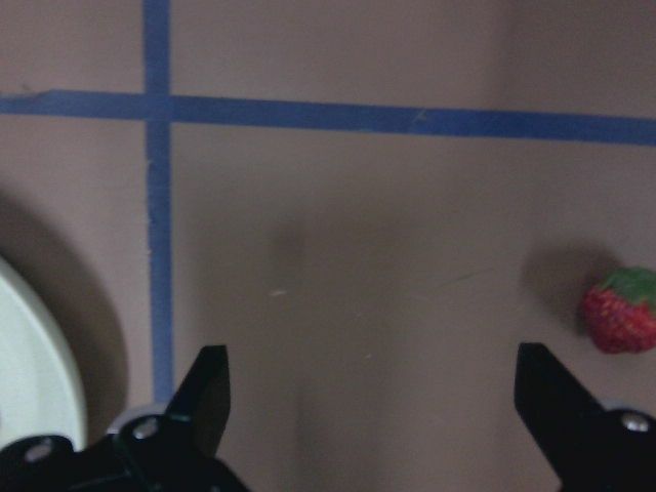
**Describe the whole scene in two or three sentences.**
A strawberry with a green top sits near the right edge of a plain, brownish surface marked with two crossing strips of blue tape. Part of a round white item, which looks like a plate, shows at the left edge. The black fingers of a gripper reach in from the bottom corners.

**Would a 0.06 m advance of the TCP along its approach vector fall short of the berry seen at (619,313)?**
No.

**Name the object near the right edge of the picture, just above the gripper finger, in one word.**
Strawberry

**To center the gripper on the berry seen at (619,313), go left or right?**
Easy: right.

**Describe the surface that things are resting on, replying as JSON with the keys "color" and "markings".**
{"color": "pinkish brown", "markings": "crossing strips of blue tape"}

